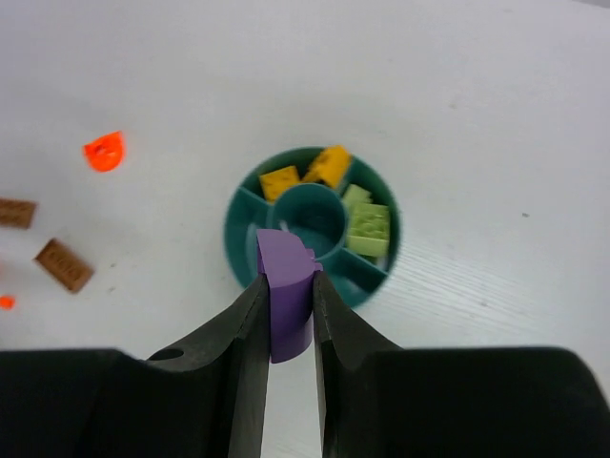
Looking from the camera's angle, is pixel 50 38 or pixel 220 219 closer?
pixel 220 219

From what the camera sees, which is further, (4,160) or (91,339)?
(4,160)

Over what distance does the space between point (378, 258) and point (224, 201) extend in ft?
0.64

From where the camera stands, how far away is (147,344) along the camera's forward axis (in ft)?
1.30

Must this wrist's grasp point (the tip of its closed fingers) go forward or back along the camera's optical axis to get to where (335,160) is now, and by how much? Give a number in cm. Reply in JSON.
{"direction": "forward", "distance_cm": 15.3}

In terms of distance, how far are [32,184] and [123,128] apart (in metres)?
0.13

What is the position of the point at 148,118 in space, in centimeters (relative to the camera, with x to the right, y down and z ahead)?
(-19.6, -13.9, 46.3)

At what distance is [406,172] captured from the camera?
416mm

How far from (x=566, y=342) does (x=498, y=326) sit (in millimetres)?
64

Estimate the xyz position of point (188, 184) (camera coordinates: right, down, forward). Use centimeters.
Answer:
(-13.8, -5.5, 43.7)

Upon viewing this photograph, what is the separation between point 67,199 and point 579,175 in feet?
1.90

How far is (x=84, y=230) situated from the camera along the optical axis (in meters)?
0.43

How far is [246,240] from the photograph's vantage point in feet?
1.18

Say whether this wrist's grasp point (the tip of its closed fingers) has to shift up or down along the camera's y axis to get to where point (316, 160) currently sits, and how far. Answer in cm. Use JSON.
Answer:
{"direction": "up", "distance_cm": 8.2}

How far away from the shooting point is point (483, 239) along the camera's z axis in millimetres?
391

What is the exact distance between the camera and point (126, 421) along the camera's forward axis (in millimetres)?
34

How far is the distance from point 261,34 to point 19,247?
1.280ft

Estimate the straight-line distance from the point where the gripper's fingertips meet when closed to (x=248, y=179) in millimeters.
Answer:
201

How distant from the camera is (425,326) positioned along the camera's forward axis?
0.38 metres

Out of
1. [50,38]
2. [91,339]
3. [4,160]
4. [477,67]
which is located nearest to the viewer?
[91,339]

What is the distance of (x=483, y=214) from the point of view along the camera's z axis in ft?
1.30

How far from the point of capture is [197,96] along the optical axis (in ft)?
1.52

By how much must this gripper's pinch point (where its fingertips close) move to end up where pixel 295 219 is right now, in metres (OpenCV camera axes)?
(-0.006, -0.031, 0.225)

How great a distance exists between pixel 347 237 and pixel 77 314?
31.6cm

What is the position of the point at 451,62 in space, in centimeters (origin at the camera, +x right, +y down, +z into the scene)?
(17.1, -20.1, 44.4)

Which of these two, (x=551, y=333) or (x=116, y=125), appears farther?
(x=116, y=125)

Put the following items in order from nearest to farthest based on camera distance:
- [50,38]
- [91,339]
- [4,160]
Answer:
[91,339], [4,160], [50,38]
